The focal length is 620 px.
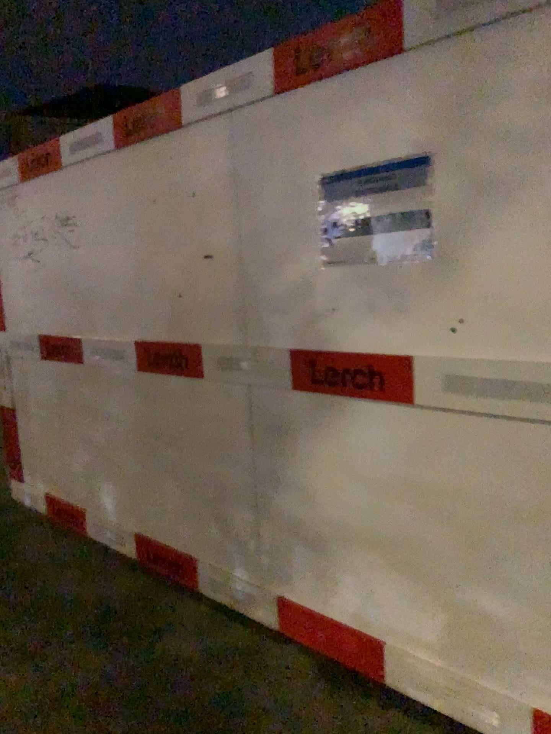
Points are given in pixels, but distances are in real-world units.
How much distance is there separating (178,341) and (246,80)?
3.57 ft

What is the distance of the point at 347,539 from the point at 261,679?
58 centimetres

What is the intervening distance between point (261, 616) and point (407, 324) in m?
1.40

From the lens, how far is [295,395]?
220 cm

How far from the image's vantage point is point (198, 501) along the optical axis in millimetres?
2742

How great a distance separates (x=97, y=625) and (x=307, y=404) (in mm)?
1309

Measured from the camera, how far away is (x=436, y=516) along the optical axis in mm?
1875

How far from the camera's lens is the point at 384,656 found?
2076mm

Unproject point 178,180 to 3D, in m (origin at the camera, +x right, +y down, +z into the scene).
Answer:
(-0.39, -0.73, 2.52)

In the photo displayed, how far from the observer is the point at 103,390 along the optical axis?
321 centimetres

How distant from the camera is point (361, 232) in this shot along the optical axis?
1914 mm

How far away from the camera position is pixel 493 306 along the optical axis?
1.65 m

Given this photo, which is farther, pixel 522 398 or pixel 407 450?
pixel 407 450

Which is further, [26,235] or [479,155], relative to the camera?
[26,235]

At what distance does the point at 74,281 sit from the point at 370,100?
199cm

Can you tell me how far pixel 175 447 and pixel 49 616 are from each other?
88cm

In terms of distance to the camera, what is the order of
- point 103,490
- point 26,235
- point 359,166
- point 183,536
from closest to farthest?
point 359,166 < point 183,536 < point 103,490 < point 26,235

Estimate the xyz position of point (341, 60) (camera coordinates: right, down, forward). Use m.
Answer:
(0.20, -0.90, 1.86)

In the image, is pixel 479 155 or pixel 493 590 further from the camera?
pixel 493 590

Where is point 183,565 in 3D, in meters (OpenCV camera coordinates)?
(-0.42, 0.95, 2.83)

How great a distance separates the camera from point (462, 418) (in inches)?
69.3

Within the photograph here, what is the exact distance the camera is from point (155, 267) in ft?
8.89

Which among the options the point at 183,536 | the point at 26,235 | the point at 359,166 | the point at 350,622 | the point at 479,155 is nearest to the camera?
the point at 479,155
